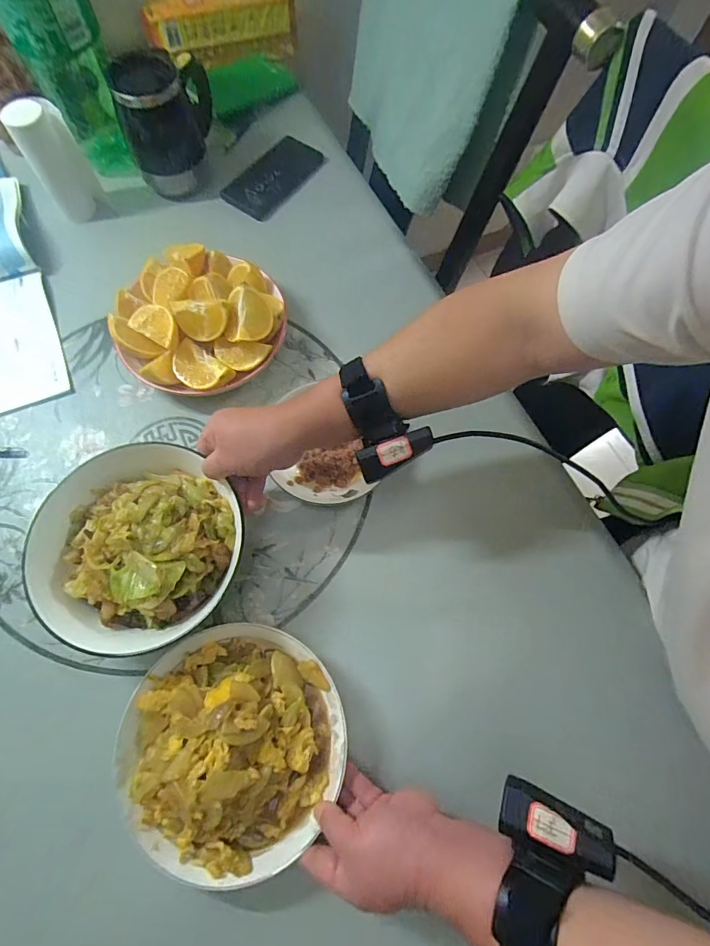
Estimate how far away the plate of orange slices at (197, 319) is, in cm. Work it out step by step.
Edges: (107, 319), (287, 319)
Physical span: about 21.3 cm
Apparent span = 287 - 107 = 180 px
Focal length: about 440 px
Distance = focal length * physical span / apparent span = 440 * 21.3 / 180 = 52.1 cm
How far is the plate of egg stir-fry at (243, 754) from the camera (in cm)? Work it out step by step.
Edges: (228, 623), (226, 891)
Physical span: about 23.1 cm
Apparent span = sqrt((228 - 226)^2 + (891 - 623)^2) = 268 px
Distance = focal length * physical span / apparent span = 440 * 23.1 / 268 = 37.9 cm
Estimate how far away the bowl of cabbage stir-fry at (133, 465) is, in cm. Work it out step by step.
Edges: (24, 550), (241, 550)
Physical span: about 20.7 cm
Apparent span = 241 - 24 = 217 px
Distance = focal length * physical span / apparent span = 440 * 20.7 / 217 = 42.0 cm
